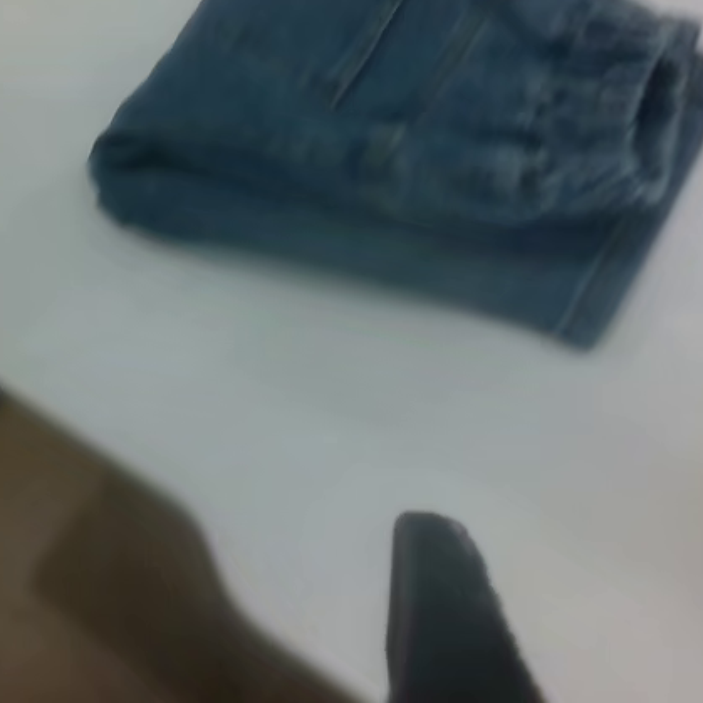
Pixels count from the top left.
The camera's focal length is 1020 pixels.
**The waistband @ (x=621, y=84) less wide than 4 inches? Format: JSON**
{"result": true}

**What's the depth to the waistband @ (x=621, y=84) in inches? Format: JSON**
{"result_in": 17.7}

**Estimate the distance from the camera to the pants @ (x=420, y=99). Give it in inches. Format: JSON**
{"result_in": 19.8}

